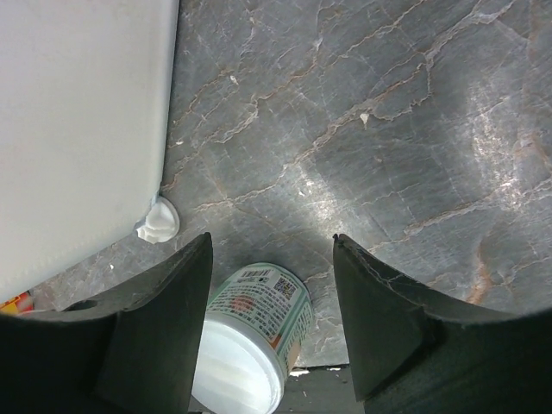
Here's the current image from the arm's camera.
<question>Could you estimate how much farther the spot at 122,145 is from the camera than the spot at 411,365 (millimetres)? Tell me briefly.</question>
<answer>126mm.</answer>
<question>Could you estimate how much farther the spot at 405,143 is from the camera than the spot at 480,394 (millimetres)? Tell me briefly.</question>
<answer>122mm.</answer>
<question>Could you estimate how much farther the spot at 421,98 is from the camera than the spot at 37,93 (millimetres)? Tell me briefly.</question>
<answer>25mm.</answer>
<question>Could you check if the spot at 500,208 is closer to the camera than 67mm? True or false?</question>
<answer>false</answer>
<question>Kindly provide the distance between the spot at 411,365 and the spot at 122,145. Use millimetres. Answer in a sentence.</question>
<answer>It's about 183mm.</answer>
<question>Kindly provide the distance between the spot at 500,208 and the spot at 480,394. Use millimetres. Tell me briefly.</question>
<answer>About 144mm.</answer>
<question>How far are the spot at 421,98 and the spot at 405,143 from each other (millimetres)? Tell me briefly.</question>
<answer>Looks like 23mm.</answer>
